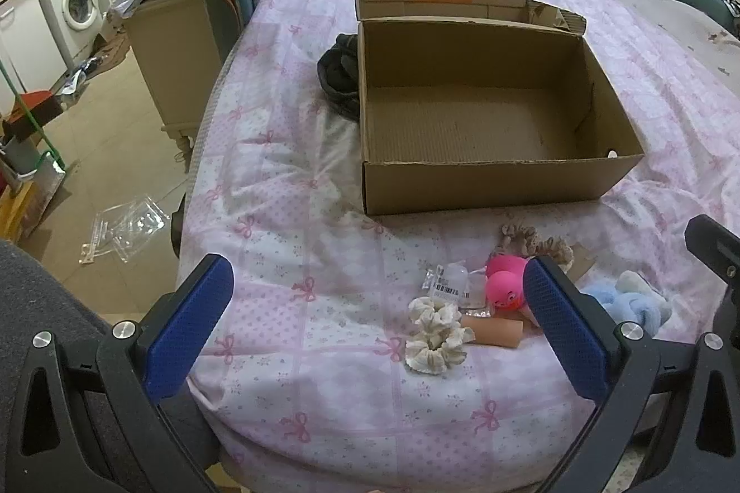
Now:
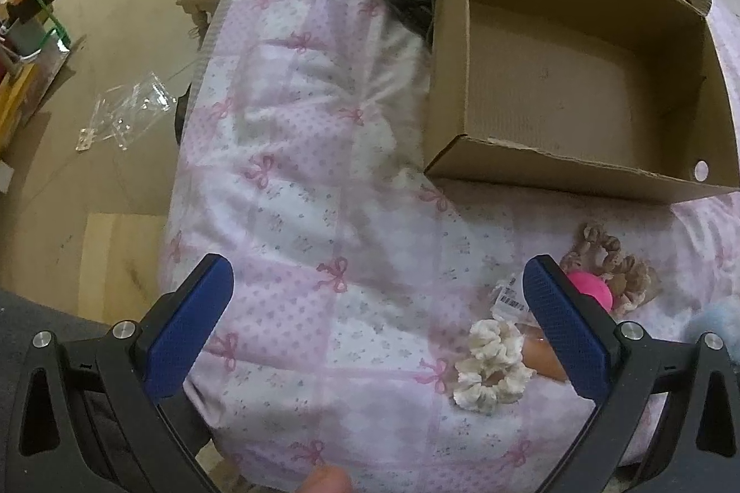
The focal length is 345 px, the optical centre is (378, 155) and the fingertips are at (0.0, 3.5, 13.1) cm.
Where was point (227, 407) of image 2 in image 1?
[225, 389]
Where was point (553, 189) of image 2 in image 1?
[474, 207]
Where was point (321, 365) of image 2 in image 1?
[299, 348]
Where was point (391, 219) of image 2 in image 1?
[342, 243]
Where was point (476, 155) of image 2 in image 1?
[391, 182]
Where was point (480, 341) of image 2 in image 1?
[417, 312]
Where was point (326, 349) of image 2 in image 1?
[302, 338]
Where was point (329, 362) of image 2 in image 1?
[305, 347]
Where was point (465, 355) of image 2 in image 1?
[415, 334]
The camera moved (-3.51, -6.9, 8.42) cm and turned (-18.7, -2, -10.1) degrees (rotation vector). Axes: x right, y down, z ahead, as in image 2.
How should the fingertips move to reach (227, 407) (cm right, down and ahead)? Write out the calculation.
In image 1: (225, 389)
Lens distortion: too large to triangulate
Depth by eye ≈ 14.8 cm
Right of the camera ≈ -8.9 cm
Down from the camera ≈ 14.9 cm
From the fingertips = (right, down, depth) - fingertips = (-8.9, 14.9, 14.8) - (0.0, 3.5, 13.1) = (-8.9, 11.4, 1.7) cm
Would closing now pinch that exact spot? no
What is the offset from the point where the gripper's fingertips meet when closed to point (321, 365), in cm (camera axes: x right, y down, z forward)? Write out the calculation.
In image 1: (299, 348)
Lens distortion: large, but it has little effect on this depth
Without the rotation = (299, 348) rotated by (18.7, 2, 10.1) degrees = (300, 205)
Shift in y = 205 - 365 = -160 px
Pixels from centre = 205 - 155 = 50 px
Depth = (focal length * move down - pixels from centre * move ahead) / shift = (345 * (-6.9) - 50 * 8.42) / (-160) = (-2380.5 - 421) / (-160) = -2801.5 / (-160) = 17.5 cm
Right of the camera ≈ -3.4 cm
Down from the camera ≈ 12.5 cm
From the fingertips = (right, down, depth) - fingertips = (-3.4, 12.5, 17.5) - (0.0, 3.5, 13.1) = (-3.4, 9.0, 4.4) cm
Would closing now pinch that exact spot? no
